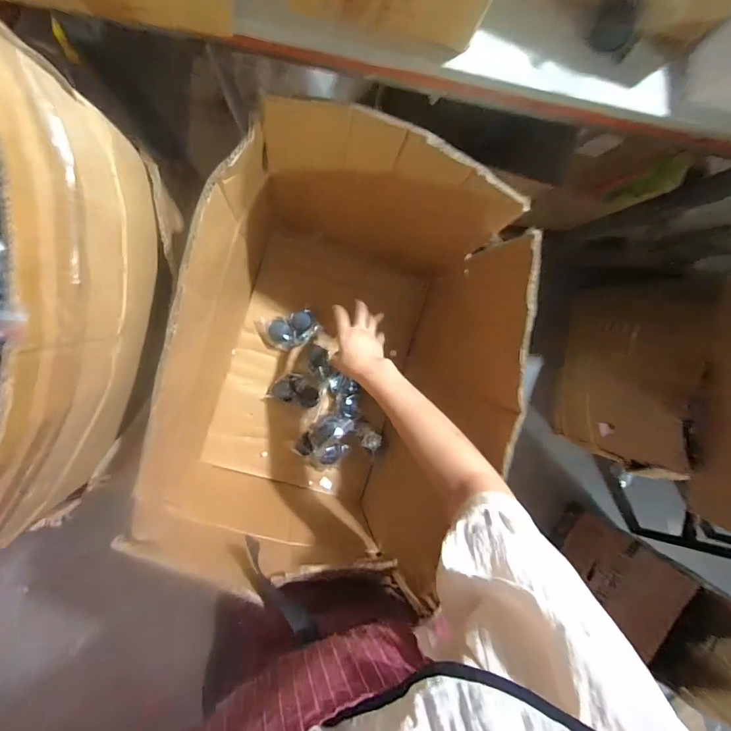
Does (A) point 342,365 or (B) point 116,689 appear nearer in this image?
(A) point 342,365

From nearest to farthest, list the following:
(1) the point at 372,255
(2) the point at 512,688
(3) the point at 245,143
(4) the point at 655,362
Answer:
(2) the point at 512,688
(3) the point at 245,143
(1) the point at 372,255
(4) the point at 655,362

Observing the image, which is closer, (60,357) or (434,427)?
(60,357)

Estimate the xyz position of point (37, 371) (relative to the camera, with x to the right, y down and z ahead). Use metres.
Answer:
(-0.208, 0.004, 0.254)

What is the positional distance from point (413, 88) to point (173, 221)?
1.212ft

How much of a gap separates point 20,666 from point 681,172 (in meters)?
2.290

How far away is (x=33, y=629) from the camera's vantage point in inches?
49.05

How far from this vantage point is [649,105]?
1.693 feet

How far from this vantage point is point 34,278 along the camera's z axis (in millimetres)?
238

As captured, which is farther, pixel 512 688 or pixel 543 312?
pixel 543 312

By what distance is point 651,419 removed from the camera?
1.042 m

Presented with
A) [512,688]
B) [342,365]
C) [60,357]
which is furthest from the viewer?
[342,365]

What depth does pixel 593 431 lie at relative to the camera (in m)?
1.261

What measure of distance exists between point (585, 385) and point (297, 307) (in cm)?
94.1

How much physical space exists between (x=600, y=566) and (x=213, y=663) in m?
1.192

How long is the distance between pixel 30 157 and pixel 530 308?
1.627 ft

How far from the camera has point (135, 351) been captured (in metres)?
0.510

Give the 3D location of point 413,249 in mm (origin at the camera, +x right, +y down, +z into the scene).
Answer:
(104, -252, 866)

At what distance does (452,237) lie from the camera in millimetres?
815

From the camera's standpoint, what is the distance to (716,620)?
3.638 feet

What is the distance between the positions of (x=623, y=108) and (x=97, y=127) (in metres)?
0.622

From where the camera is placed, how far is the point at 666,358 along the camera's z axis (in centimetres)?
102.0

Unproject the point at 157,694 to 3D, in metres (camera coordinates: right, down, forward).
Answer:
(-0.724, 1.146, 1.389)
